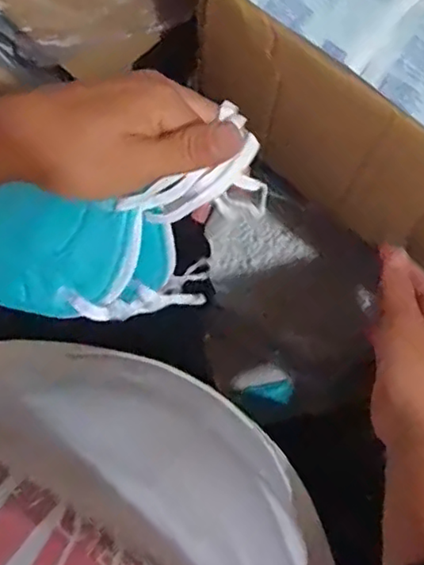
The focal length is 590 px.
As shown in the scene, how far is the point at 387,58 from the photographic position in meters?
0.503

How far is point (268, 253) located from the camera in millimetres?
918

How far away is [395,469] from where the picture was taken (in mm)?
350

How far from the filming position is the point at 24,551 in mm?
236

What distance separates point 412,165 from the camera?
43.6 centimetres

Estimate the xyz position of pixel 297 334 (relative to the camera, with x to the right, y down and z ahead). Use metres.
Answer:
(0.138, 0.074, 0.951)

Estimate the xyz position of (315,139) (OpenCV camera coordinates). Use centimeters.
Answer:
(8.6, -12.0, 47.2)

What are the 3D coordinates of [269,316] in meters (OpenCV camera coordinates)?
(0.096, 0.046, 0.971)

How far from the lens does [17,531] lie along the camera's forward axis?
0.785 feet

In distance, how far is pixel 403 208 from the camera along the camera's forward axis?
463 mm

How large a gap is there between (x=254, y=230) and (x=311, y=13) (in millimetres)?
458

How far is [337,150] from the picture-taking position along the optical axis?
18.47 inches

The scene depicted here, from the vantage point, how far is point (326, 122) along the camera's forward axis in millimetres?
458

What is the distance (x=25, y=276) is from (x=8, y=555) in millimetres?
139
